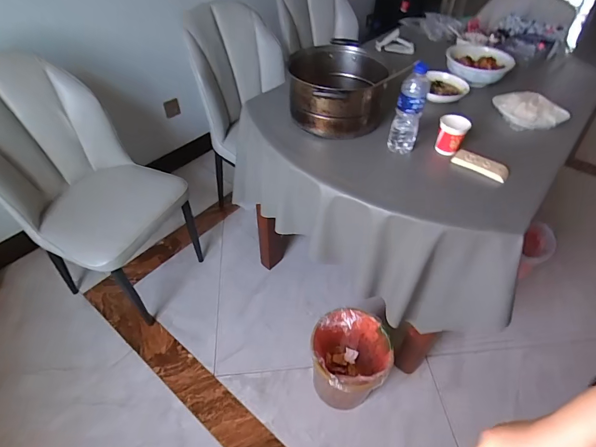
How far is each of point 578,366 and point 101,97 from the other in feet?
7.643

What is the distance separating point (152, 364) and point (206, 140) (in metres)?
1.174

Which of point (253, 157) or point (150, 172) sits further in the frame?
point (150, 172)

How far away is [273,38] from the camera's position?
4.952ft

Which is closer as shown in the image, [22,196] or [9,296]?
[22,196]

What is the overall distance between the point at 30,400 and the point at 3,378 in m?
0.154

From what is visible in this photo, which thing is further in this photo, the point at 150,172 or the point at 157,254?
the point at 157,254

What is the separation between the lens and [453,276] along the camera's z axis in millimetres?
858

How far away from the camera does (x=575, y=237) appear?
1921 millimetres

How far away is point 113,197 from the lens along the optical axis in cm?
130.1

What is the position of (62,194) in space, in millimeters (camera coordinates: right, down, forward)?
(-823, -100, 1214)

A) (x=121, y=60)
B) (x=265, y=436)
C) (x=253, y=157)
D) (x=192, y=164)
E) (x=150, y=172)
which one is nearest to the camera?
(x=253, y=157)

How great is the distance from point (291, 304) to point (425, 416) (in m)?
0.624

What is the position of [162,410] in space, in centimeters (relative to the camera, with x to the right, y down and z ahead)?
(-46.3, 64.0, 119.0)

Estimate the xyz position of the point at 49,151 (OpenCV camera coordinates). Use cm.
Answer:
(-84.7, -24.6, 118.3)

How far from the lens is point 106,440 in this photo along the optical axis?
110.5 centimetres

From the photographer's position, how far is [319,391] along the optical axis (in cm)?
121.6

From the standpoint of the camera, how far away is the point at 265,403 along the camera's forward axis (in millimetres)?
1190

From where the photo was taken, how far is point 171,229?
164.1cm

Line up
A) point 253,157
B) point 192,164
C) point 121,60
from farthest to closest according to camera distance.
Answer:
point 192,164 → point 121,60 → point 253,157

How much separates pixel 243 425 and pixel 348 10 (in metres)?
2.050

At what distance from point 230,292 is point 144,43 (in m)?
1.142

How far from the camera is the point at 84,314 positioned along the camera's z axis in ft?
4.636
